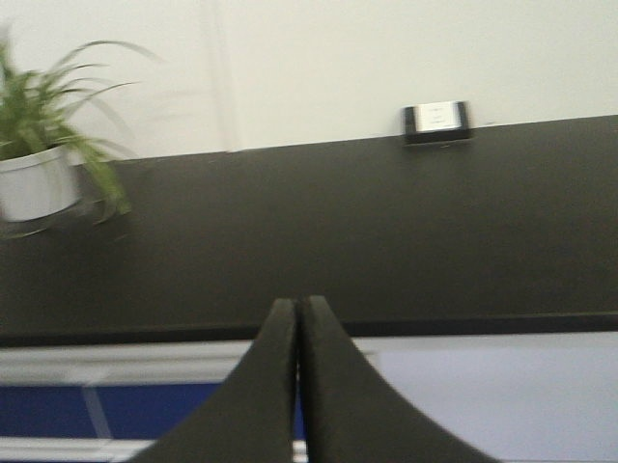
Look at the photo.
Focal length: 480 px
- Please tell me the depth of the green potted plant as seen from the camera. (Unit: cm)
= 87.8
